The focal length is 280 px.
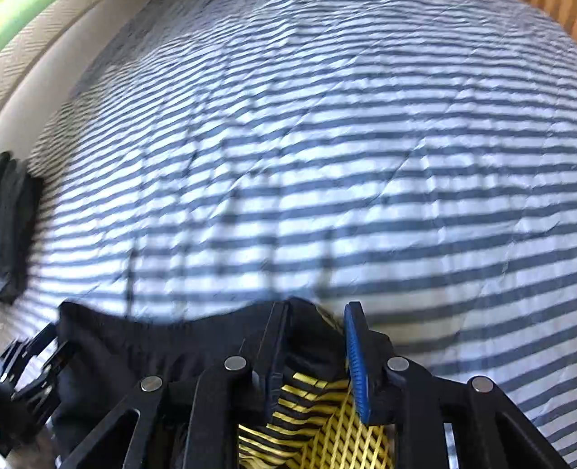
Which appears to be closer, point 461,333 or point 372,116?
point 461,333

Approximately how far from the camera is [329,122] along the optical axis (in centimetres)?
24.1

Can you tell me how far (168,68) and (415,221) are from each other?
467 millimetres

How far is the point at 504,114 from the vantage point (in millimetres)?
194

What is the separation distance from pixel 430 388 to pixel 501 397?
0.074ft

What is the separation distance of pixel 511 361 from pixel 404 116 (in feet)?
0.73

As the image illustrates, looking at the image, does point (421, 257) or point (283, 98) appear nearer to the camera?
point (421, 257)

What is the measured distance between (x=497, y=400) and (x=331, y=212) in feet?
0.57

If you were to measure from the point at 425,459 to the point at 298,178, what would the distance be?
0.698 ft

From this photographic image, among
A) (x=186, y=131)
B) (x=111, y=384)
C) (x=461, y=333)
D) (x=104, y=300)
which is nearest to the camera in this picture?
(x=461, y=333)

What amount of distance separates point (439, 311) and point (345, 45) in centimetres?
31.5

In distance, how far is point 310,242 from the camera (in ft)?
0.68

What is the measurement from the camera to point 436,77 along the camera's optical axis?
0.23 m

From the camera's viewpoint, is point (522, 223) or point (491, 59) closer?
point (522, 223)

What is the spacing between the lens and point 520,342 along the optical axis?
0.13m

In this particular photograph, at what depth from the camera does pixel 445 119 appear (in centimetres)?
21.0

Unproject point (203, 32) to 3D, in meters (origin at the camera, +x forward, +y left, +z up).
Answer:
(0.430, 0.180, 0.400)

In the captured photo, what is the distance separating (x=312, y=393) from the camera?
14.1cm

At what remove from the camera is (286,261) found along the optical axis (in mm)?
207

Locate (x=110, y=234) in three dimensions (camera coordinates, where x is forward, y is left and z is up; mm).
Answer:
(283, 213, 1)

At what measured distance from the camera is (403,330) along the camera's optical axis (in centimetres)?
16.5

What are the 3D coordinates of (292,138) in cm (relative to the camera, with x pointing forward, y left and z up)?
(24.6, -0.2, 8.8)

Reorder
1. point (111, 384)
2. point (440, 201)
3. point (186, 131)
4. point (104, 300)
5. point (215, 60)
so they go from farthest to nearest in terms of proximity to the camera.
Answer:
point (215, 60)
point (186, 131)
point (104, 300)
point (111, 384)
point (440, 201)
